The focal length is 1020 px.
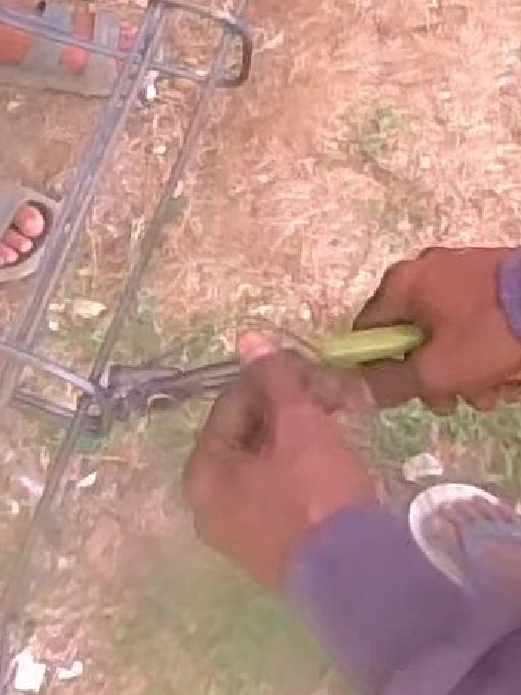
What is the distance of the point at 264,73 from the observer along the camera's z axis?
4.288 feet

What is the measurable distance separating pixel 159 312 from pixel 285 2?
467mm

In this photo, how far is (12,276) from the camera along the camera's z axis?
1251 mm

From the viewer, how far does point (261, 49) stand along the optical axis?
1.319 meters

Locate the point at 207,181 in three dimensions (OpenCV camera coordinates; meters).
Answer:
(-0.069, -0.213, 1.285)

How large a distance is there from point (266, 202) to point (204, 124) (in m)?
0.132

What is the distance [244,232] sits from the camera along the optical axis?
1.292 meters

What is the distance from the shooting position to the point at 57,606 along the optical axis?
1207 mm

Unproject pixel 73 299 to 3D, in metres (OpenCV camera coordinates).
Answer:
(-0.239, -0.063, 1.287)

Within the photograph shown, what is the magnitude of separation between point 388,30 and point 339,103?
12.6 centimetres

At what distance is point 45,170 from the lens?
1.316m

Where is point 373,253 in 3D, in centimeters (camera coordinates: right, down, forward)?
(14.0, -12.2, 128.7)

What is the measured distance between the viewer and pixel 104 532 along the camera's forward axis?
121.2 cm

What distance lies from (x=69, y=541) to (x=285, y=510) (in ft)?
2.815

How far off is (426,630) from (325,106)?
40.11 inches

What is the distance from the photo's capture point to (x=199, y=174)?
128.2 centimetres

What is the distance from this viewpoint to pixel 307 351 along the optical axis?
0.518 metres
